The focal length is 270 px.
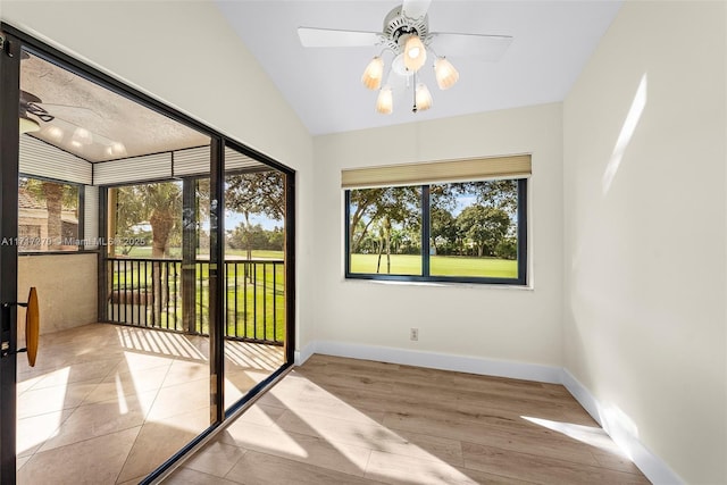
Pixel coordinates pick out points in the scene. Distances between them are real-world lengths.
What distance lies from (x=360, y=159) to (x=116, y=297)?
2.29m

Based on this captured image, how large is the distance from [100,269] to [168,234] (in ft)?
1.22

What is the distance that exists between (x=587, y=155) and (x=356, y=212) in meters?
2.09

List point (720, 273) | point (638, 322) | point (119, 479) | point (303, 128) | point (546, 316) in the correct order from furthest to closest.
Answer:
point (303, 128) → point (546, 316) → point (638, 322) → point (119, 479) → point (720, 273)

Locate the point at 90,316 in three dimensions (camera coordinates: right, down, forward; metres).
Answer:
(-1.26, 0.34, 1.26)

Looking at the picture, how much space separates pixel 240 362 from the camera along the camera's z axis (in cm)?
229

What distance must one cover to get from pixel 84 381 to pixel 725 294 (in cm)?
273

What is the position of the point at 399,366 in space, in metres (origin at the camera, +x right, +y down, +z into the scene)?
(0.36, 1.25, 2.76)

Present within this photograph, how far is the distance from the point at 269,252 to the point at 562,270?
8.66 feet

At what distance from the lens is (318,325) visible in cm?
309

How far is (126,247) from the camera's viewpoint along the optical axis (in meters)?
1.38

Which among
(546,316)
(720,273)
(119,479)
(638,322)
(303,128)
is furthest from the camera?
(303,128)

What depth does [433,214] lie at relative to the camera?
2.89 metres

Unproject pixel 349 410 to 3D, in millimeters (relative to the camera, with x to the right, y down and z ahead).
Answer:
(-106, 1257, 2047)

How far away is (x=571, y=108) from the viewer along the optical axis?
225cm

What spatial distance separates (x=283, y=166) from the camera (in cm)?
263

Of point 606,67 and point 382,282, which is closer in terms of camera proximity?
point 606,67

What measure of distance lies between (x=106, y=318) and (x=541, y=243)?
10.1ft

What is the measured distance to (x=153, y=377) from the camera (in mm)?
1515

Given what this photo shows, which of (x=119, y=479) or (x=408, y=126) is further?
(x=408, y=126)

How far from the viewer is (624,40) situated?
1.65m

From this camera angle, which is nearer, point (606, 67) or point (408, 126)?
point (606, 67)

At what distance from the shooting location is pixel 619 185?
1694mm
